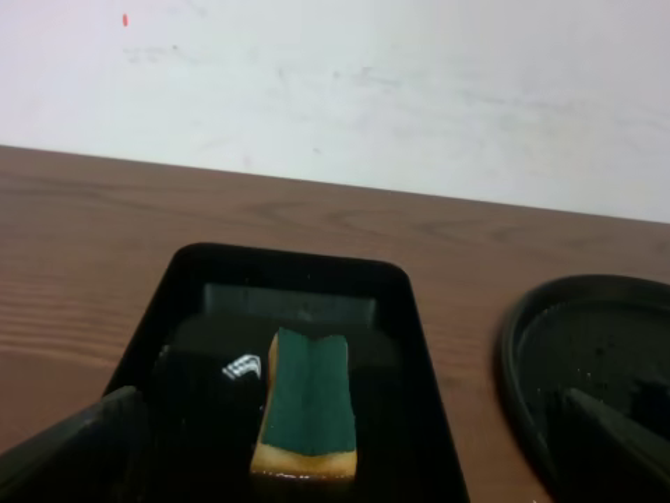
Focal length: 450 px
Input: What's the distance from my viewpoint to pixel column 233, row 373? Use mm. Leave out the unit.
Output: 305
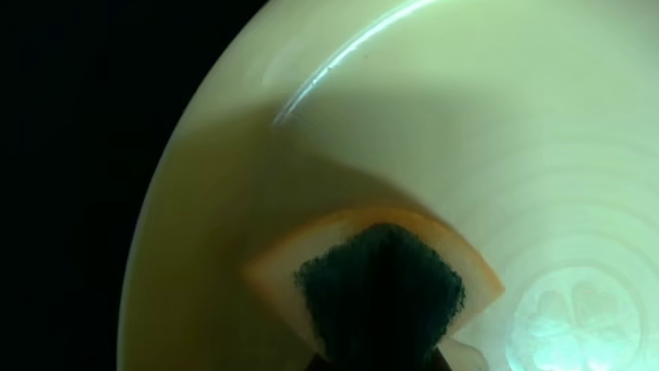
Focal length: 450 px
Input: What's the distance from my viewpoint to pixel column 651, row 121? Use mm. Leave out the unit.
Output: 94
